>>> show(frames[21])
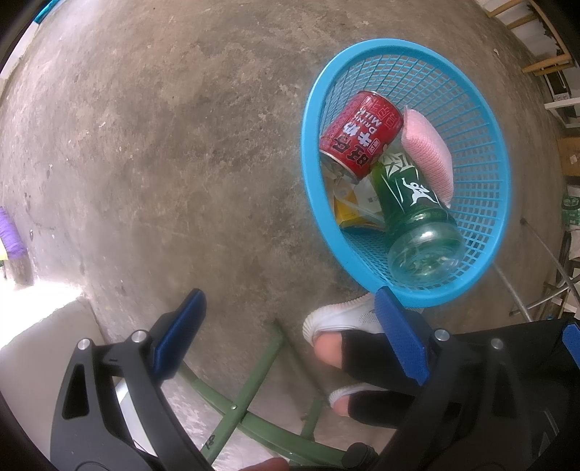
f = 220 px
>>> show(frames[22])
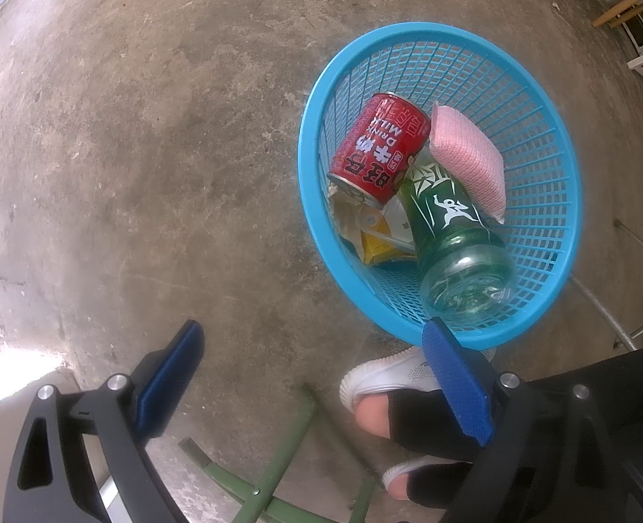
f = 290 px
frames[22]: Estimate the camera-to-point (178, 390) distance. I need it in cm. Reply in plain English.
About 8.8 centimetres from the camera.

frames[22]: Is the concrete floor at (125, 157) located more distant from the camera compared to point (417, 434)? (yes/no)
yes

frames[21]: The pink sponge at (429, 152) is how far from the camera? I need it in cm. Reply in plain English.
Approximately 18.3 centimetres.

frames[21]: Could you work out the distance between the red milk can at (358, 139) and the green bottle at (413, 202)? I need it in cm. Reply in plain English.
approx 7.7 centimetres

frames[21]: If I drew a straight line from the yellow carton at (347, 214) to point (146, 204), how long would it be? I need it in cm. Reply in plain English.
roughly 33.1 centimetres

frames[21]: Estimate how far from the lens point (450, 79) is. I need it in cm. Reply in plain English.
Roughly 15.1 centimetres.

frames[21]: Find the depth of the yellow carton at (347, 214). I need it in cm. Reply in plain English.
Close to 28.9 centimetres.

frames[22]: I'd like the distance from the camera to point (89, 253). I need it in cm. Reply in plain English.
Point (89, 253) sits about 34.9 centimetres away.

